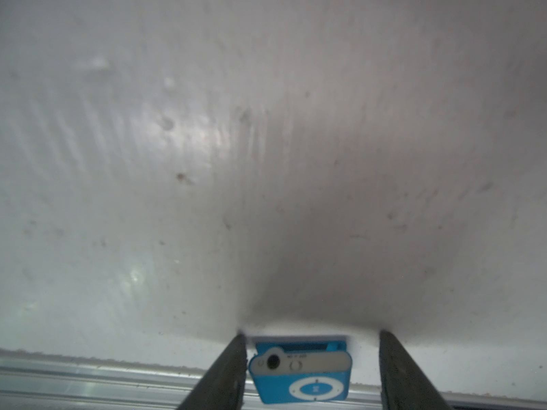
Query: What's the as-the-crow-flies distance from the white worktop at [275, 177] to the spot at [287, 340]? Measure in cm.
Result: 6.6 cm
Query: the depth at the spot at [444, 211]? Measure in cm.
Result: 5.6 cm
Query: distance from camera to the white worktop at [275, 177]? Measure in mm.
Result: 56 mm
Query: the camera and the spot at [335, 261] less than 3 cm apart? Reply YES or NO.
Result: NO
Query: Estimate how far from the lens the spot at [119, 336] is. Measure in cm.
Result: 10.0 cm
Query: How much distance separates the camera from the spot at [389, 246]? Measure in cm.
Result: 6.4 cm
